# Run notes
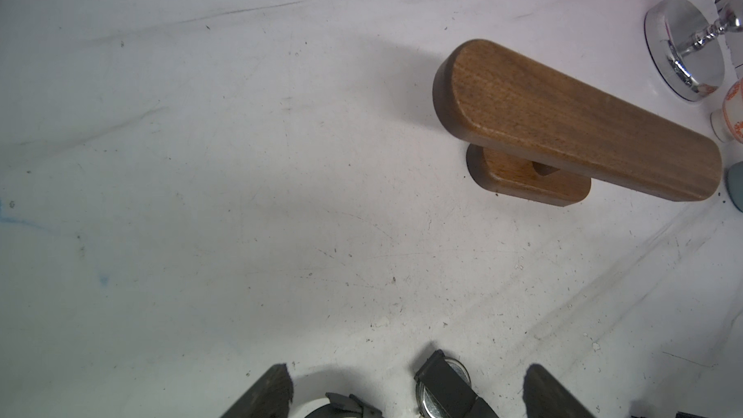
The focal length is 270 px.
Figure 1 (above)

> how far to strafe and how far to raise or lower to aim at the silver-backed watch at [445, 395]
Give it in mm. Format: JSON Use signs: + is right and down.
{"right_mm": 28, "down_mm": 83}
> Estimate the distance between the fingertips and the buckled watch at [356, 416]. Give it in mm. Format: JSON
{"value_mm": 80}
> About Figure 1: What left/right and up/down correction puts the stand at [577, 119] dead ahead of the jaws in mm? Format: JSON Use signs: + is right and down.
{"right_mm": 104, "down_mm": -65}
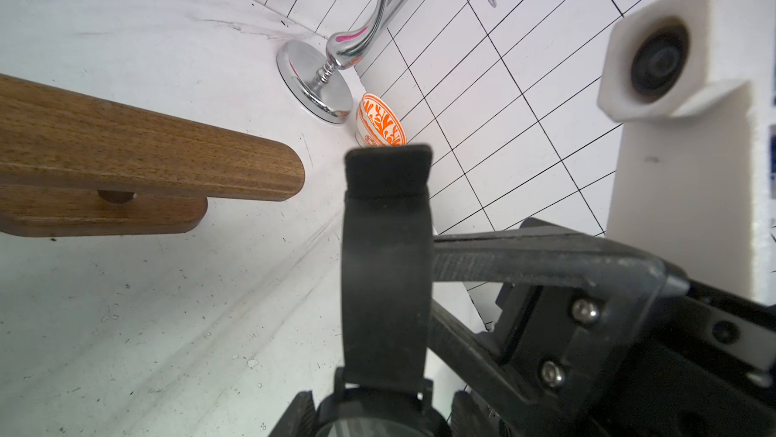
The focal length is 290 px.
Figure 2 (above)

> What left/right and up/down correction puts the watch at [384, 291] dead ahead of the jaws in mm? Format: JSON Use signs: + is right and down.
{"right_mm": 2, "down_mm": -44}
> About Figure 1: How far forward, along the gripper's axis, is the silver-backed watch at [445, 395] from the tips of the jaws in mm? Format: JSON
{"value_mm": 47}
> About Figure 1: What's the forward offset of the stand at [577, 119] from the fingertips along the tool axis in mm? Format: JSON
{"value_mm": 109}
